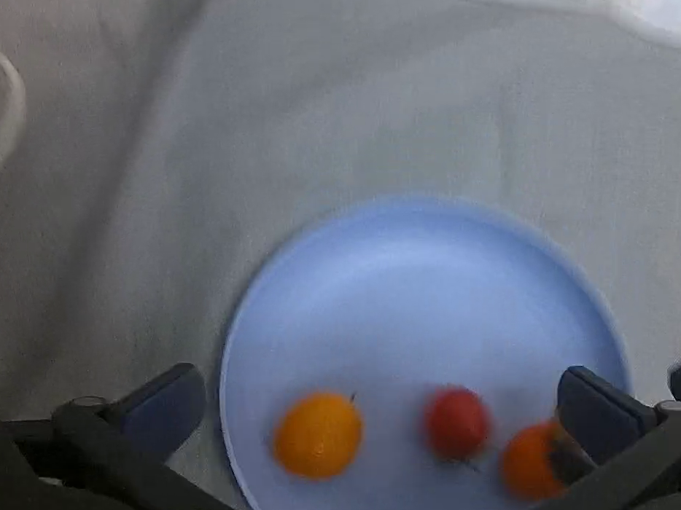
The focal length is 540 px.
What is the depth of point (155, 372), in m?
0.230
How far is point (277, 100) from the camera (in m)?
0.324
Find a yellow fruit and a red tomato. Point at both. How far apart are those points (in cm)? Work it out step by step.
Yellow fruit: pixel (317, 438), depth: about 20.4 cm
Red tomato: pixel (455, 418), depth: about 22.7 cm
Offset across the image: about 5.7 cm
Depth offset = 22.7 - 20.4 = 2.3 cm
Distance = sqrt(offset across the image^2 + depth offset^2) = sqrt(5.7^2 + 2.3^2) = 6.1 cm
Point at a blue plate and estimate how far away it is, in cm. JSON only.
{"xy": [398, 299], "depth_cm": 26.3}
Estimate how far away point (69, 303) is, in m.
0.211
